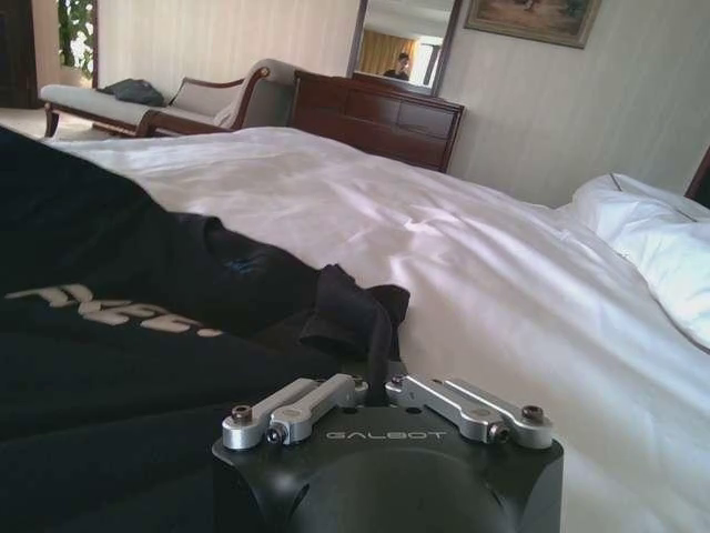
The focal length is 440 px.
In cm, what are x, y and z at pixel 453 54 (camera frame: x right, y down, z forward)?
(72.4, -151.9, 305.7)

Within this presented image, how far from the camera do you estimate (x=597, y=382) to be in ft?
1.19

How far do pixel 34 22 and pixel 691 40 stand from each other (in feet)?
17.34

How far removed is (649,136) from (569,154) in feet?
1.60

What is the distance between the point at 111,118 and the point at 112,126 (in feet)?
0.18

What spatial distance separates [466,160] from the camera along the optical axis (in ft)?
10.64

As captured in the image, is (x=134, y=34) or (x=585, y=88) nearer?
(x=585, y=88)

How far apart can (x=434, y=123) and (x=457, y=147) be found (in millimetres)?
521

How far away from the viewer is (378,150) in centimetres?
292.2

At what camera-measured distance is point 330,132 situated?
297.1 centimetres

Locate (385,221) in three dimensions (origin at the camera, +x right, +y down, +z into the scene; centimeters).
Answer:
(5.6, -7.8, 70.4)

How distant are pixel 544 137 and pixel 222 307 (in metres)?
3.21

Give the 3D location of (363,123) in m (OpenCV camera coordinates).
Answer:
(0.084, -0.975, 2.902)

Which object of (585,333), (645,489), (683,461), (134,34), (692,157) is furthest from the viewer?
(134,34)

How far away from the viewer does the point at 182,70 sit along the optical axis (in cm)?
366.1

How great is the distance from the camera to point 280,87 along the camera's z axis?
2964 millimetres

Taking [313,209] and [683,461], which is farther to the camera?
[313,209]

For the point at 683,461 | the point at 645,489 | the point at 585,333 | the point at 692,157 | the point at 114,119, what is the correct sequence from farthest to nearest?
the point at 114,119, the point at 692,157, the point at 585,333, the point at 683,461, the point at 645,489

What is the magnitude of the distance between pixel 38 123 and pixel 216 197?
4.10 m

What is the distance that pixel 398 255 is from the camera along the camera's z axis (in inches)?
22.11

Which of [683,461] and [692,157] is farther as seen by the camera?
[692,157]

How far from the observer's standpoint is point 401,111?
2819 mm

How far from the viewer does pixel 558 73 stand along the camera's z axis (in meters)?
2.91
